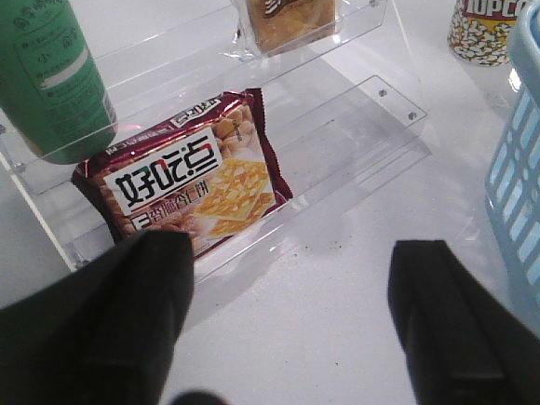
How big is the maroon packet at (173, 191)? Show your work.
Physical size: about 13.6 cm
Opposite edges: (108, 224), (270, 144)
Apparent size = sqrt((270 - 108)^2 + (224 - 144)^2) = 181 px
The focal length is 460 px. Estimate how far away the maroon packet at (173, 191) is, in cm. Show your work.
Depth = focal length * physical size / apparent size = 460 * 13.6 / 181 = 34.6 cm
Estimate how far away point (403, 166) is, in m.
0.470
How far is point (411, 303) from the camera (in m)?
0.093
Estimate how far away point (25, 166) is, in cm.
31.5
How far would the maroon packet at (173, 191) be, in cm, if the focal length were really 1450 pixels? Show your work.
Depth = focal length * physical size / apparent size = 1450 * 13.6 / 181 = 109.0 cm
